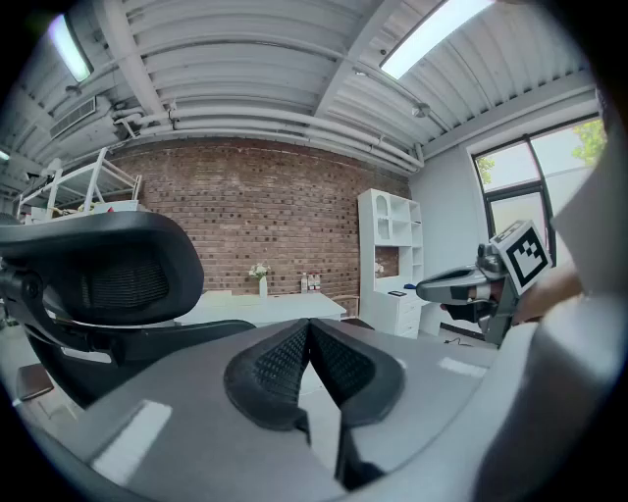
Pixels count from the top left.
The distance between the camera and the desk seen at (269,307) comes out to 1.15 meters.
The photo places the spot at pixel (403,253) at a depth of 1.94 meters.
The camera's distance to the spot at pixel (336,193) is greater than its distance to the spot at pixel (229,185) by 0.41 meters.
The distance between the lens and the spot at pixel (290,204) is 1.60 meters.
